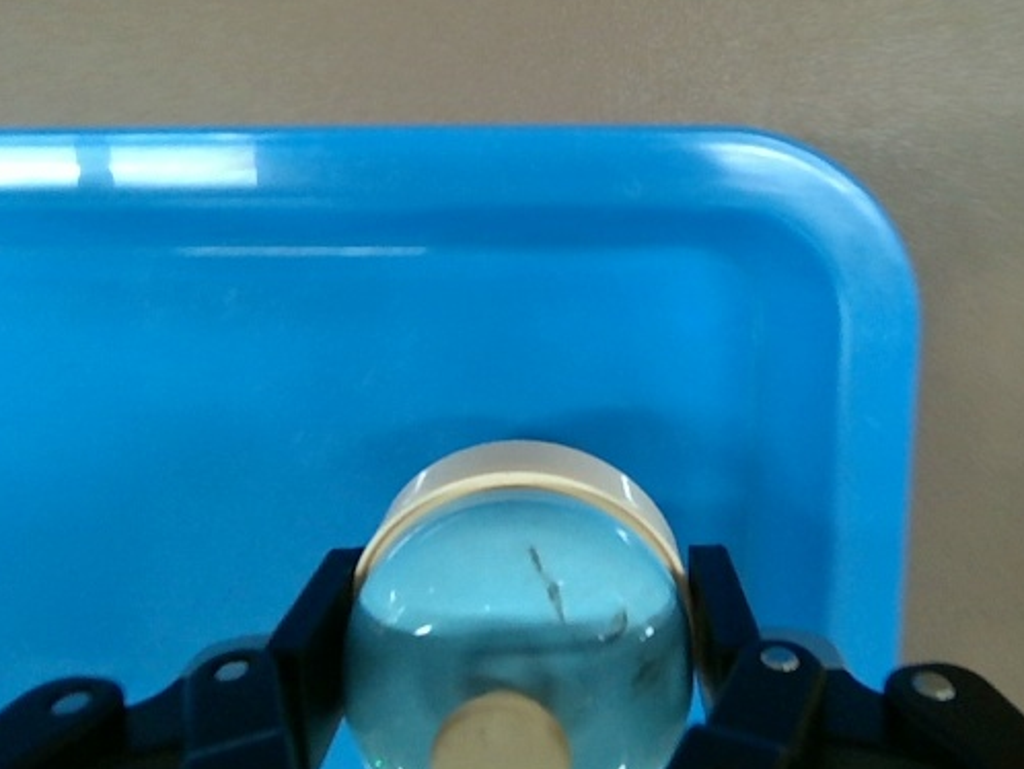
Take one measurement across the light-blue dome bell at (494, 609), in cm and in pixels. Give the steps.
True size ~ 5.4 cm
Edge pixels: (352, 609), (689, 609)
Size in the image = 689 - 352 = 337 px
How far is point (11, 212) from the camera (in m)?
0.144
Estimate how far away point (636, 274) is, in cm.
17.0
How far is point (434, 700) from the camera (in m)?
0.115
